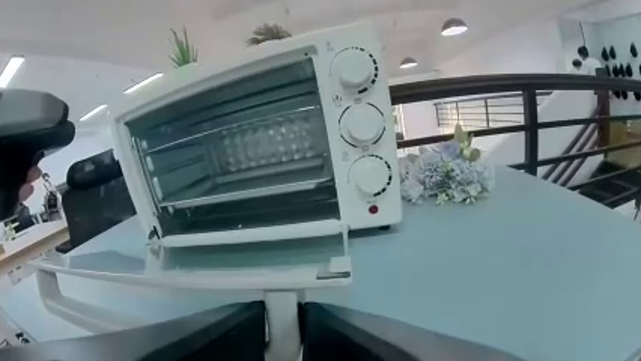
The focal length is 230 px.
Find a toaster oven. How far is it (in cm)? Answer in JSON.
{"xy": [271, 145], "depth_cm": 53.5}
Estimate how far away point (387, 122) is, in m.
0.244
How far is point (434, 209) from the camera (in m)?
0.338
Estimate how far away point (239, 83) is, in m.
0.287
